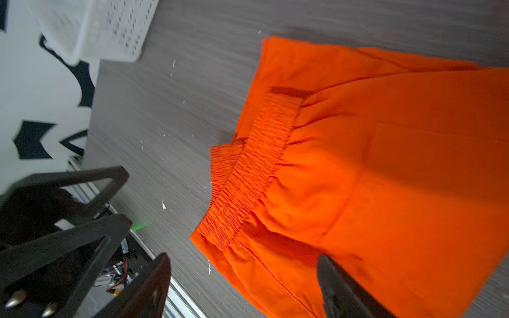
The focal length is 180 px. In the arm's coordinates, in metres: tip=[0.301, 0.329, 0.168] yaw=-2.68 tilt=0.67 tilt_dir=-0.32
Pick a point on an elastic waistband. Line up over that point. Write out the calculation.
Elastic waistband: pixel (246, 183)
Where the gripper would land: (292, 208)
Error right in the picture ≈ -0.056 m
Error up in the picture ≈ 0.021 m
Picture right, in the arm's axes = (cos(yaw), sin(yaw)) = (cos(-2.68), sin(-2.68)) = (-0.895, -0.445)
Picture up, in the arm's axes = (-sin(yaw), cos(yaw)) = (0.445, -0.895)
Move = error right · picture right + error up · picture up = -0.056 · (-0.895, -0.445) + 0.021 · (0.445, -0.895) = (0.059, 0.006) m
New position = tip + move = (0.301, 0.329) + (0.059, 0.006) = (0.360, 0.335) m
Distance to move = √(0.059² + 0.006²) = 0.059 m
Already lined up (within 0.02 m)? 0.059 ≥ 0.02, so no
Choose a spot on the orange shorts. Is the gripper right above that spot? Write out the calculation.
Orange shorts: pixel (361, 169)
Where the gripper would land: (292, 208)
Error right in the picture ≈ 0.063 m
Error up in the picture ≈ 0.041 m
Picture right, in the arm's axes = (cos(yaw), sin(yaw)) = (cos(-2.68), sin(-2.68)) = (-0.895, -0.445)
Picture up, in the arm's axes = (-sin(yaw), cos(yaw)) = (0.445, -0.895)
Move = error right · picture right + error up · picture up = 0.063 · (-0.895, -0.445) + 0.041 · (0.445, -0.895) = (-0.038, -0.065) m
New position = tip + move = (0.301, 0.329) + (-0.038, -0.065) = (0.263, 0.264) m
Distance to move = √((-0.038)² + (-0.065)²) = 0.075 m
Lined up (within 0.02 m)? 0.075 ≥ 0.02, so no
